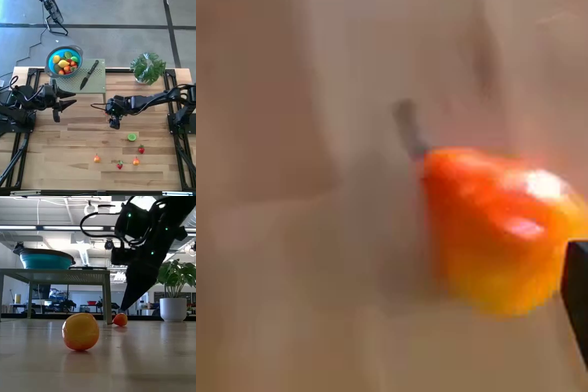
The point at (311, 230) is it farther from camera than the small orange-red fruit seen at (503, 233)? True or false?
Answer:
true
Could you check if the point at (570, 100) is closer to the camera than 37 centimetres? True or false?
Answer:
true
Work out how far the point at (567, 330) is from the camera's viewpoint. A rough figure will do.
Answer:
The point at (567, 330) has a depth from the camera of 15 centimetres.
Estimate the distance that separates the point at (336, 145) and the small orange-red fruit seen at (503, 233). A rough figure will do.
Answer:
Between the point at (336, 145) and the small orange-red fruit seen at (503, 233), the distance is 5 centimetres.
